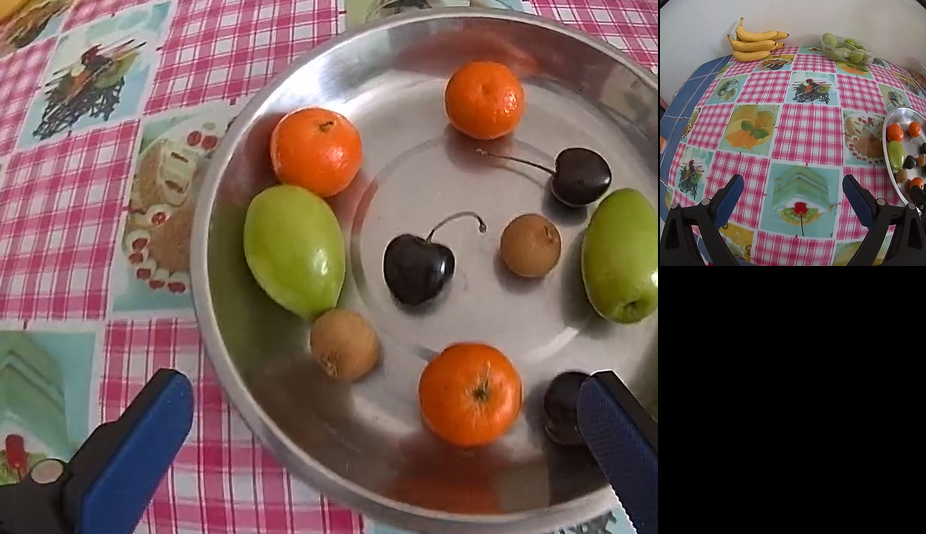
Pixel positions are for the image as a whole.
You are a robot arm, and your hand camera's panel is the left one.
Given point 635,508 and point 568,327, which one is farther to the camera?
point 568,327

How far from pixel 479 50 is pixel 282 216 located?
136mm

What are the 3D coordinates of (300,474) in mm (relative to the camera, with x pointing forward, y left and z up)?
(143, 10, -69)

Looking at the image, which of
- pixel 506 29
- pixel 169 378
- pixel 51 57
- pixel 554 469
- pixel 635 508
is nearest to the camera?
pixel 635 508

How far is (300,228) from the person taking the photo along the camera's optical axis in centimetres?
17.6

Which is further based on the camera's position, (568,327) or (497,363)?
(568,327)

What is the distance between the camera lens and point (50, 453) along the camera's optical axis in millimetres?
194

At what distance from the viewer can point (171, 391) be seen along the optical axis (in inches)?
3.88

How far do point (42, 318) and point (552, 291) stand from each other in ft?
0.847

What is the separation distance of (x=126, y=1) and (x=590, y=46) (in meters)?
0.350

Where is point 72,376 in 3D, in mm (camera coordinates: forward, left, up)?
(207, 131, -57)

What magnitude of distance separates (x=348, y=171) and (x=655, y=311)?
148 millimetres

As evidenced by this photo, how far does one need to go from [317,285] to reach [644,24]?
270 millimetres

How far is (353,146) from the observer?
19.3 cm

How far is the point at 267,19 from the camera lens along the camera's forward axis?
10.71 inches

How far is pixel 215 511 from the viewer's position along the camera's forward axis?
0.568ft

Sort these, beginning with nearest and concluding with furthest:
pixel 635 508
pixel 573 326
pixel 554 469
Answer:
pixel 635 508 < pixel 554 469 < pixel 573 326

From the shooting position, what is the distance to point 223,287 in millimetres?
180

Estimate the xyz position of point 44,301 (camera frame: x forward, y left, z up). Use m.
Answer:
(0.226, 0.161, -0.022)

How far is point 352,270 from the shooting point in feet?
0.659

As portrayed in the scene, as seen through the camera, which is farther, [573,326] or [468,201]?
[468,201]

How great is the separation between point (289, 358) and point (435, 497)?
78mm

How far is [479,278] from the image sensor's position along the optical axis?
7.45 inches
